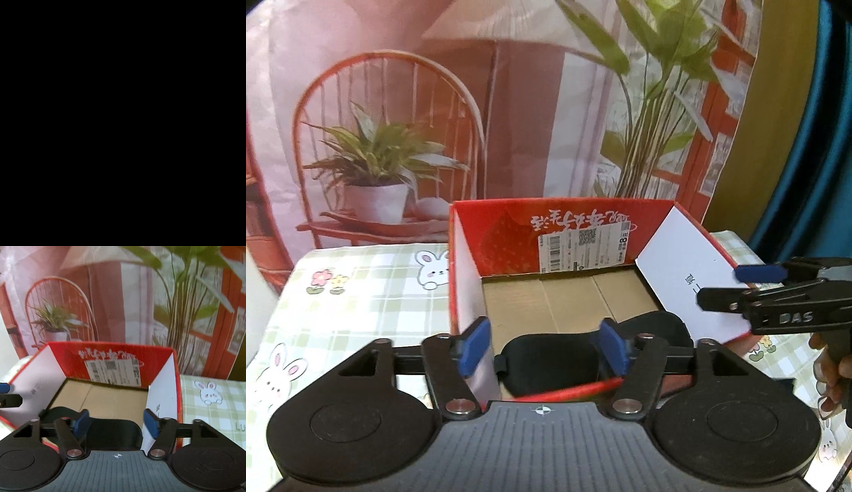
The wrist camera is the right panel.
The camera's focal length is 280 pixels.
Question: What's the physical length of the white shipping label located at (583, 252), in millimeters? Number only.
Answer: 130

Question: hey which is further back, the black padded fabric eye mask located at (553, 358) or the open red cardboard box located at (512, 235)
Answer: open red cardboard box

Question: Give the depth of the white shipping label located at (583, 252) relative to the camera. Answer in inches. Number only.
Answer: 15.1

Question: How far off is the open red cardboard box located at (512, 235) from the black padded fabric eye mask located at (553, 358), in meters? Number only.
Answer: 0.151

